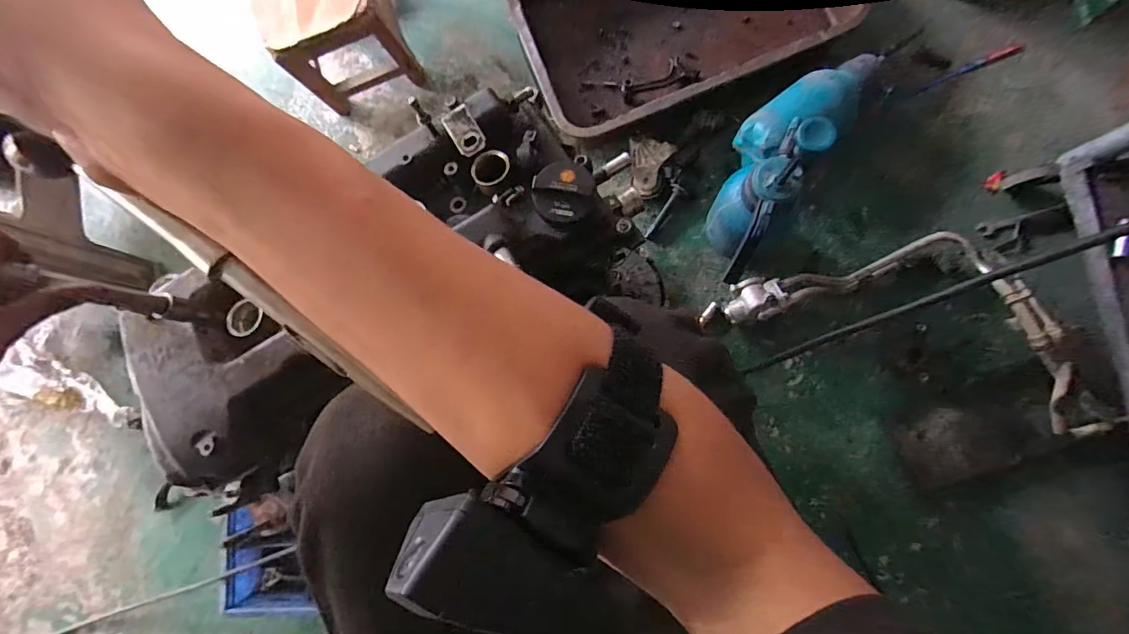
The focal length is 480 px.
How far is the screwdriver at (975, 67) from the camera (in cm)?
92.4
